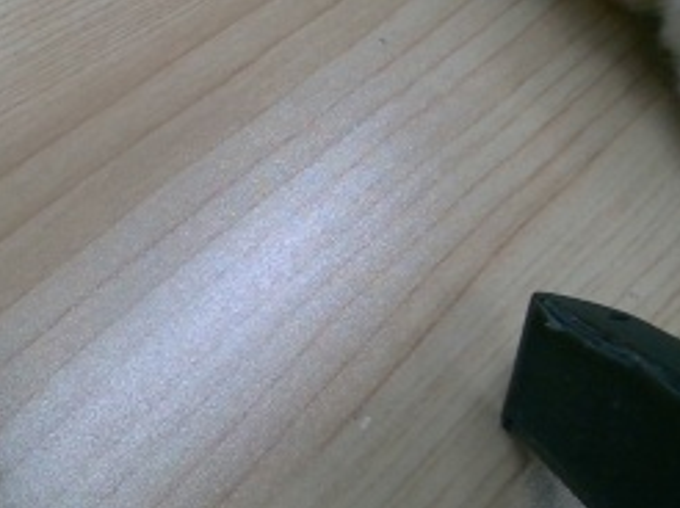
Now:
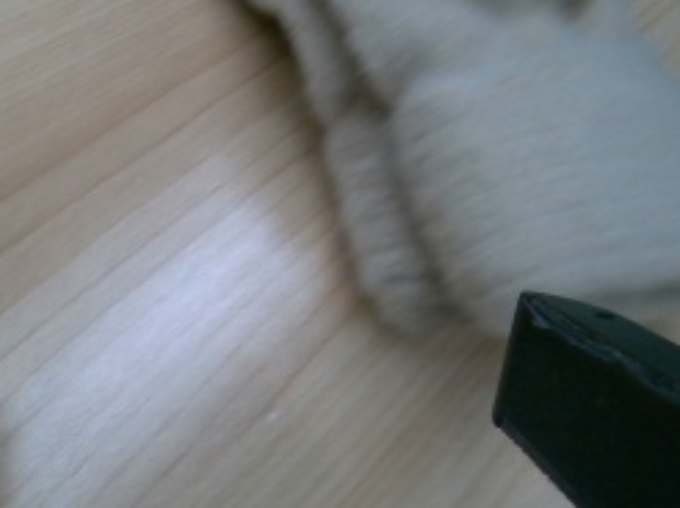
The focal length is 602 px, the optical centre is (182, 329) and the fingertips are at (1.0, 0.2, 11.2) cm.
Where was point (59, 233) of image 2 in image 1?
[96, 196]
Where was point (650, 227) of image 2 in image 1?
out of view
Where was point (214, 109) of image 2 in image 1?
[287, 42]
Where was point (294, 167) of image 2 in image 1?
[388, 109]
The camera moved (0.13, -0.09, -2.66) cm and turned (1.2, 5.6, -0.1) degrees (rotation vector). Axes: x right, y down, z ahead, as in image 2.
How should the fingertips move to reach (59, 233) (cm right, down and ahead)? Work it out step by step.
Same point in image 1: (96, 196)
Lens distortion: small
Without the rotation = (96, 196) rotated by (-1.2, -5.6, 0.1) degrees = (36, 207)
Shift in y = 207 − 233 = -26 px
Pixels from centre = 207 − 329 = -122 px
Depth = (focal length × move down − pixels from centre × move ahead) ÷ shift = (602 × (-0.09) − (-122) × (-2.66)) ÷ (-26) = (-54.18 − 324.52) ÷ (-26) = -378.7 ÷ (-26) = 14.6 cm
Right of the camera = (x − centre x) × depth ÷ focal length = (59 − 182) × 14.6 ÷ 602 = -3.0 cm
Down from the camera = (y − centre y) × depth ÷ focal length = (233 − 329) × 14.6 ÷ 602 = -2.3 cm
Offset = (right, down, depth) − fingertips = (-3.0, -2.3, 14.6) − (1.0, 0.2, 11.2) = (-4.0, -2.5, 3.4) cm
Between the fingers? no
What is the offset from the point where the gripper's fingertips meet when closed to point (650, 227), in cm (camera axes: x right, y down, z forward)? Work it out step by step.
Same point in image 1: out of view, so can't triangulate
Depth ≈ 12.1 cm
Right of the camera = (x − centre x) × depth ÷ focal length = (650 − 182) × 12.1 ÷ 602 = 9.4 cm
Down from the camera = (y − centre y) × depth ÷ focal length = (227 − 329) × 12.1 ÷ 602 = -2.1 cm
Offset = (right, down, depth) − fingertips = (9.4, -2.1, 12.1) − (1.0, 0.2, 11.2) = (8.4, -2.3, 0.9) cm
Between the fingers? no
